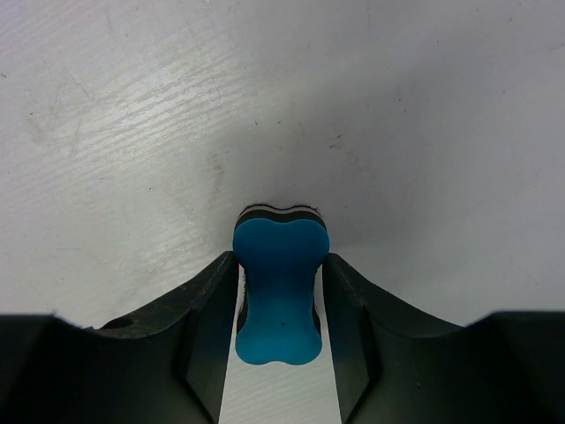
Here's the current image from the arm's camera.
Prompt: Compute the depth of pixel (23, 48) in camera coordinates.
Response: Depth: 5.0 in.

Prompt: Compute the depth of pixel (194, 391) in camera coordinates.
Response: Depth: 3.1 in.

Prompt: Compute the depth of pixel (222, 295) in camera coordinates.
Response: Depth: 4.4 in.

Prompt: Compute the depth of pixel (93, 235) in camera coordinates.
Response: Depth: 6.0 in.

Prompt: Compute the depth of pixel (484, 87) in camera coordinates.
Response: Depth: 5.3 in.

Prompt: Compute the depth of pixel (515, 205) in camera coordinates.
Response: Depth: 6.0 in.

